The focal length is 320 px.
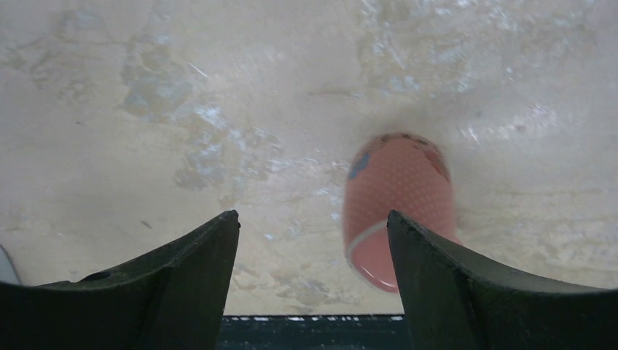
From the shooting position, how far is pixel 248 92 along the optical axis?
0.861 ft

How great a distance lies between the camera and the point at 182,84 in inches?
10.79

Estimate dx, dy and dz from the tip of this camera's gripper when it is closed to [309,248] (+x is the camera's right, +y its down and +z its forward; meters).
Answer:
(-0.004, 0.043, 0.168)

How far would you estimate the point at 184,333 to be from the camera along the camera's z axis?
0.083 metres

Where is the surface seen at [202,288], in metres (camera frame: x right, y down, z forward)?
(-0.035, 0.034, 0.098)

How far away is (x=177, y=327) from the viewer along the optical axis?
79 millimetres

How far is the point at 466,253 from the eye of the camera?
95 millimetres

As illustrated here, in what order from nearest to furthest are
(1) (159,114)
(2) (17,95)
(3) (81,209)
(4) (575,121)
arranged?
(4) (575,121) < (1) (159,114) < (2) (17,95) < (3) (81,209)

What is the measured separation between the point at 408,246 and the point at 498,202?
0.171m

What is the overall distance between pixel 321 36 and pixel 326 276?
0.744 feet

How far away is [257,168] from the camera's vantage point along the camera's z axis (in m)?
0.292

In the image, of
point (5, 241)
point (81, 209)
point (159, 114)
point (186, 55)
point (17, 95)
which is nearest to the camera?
point (186, 55)

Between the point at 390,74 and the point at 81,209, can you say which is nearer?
the point at 390,74

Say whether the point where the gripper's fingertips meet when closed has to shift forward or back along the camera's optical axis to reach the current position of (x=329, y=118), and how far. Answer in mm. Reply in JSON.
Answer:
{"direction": "forward", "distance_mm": 107}

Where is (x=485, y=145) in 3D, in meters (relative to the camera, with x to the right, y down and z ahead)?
(0.127, -0.025, 0.234)

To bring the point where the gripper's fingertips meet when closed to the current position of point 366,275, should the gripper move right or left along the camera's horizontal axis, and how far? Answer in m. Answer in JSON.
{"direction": "right", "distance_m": 0.031}

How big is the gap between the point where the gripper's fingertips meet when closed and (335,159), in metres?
0.130

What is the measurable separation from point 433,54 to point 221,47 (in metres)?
0.161

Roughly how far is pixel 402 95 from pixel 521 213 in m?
0.134

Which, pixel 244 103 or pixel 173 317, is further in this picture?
pixel 244 103

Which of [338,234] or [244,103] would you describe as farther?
[338,234]

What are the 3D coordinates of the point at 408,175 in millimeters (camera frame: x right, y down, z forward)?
(58, -3, 197)

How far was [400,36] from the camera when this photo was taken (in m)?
0.218

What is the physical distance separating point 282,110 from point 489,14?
0.159 metres

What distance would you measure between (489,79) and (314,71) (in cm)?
12.4

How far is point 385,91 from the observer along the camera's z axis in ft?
0.774

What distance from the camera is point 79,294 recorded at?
0.045 m
